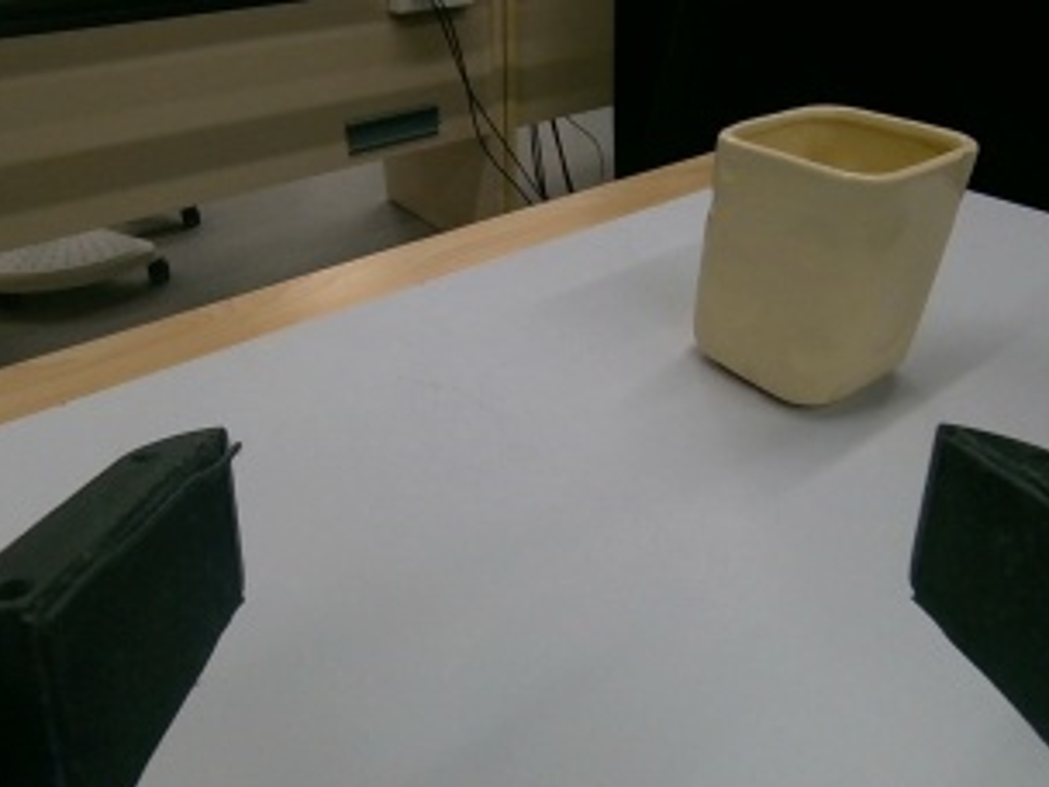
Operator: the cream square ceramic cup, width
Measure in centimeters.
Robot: About 9.5 cm.
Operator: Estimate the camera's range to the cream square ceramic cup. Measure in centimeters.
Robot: About 26.8 cm.
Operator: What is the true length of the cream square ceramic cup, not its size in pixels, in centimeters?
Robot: About 13.4 cm.
